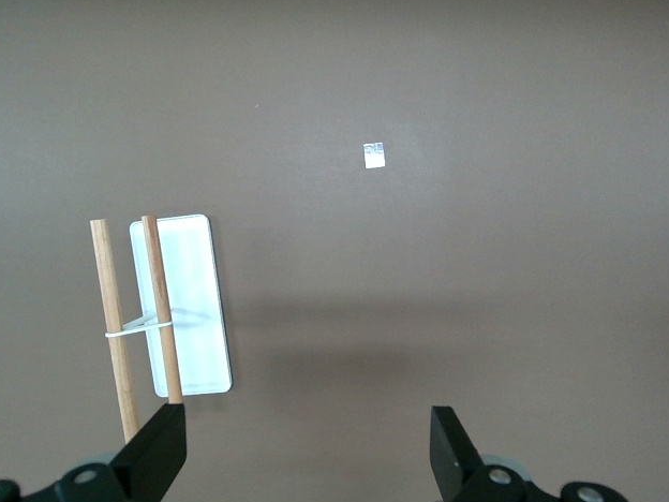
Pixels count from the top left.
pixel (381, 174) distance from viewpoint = 52.1 centimeters
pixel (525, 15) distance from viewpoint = 49.6 centimeters
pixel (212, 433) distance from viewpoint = 56.2 centimeters
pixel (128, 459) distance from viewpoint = 11.4 centimeters
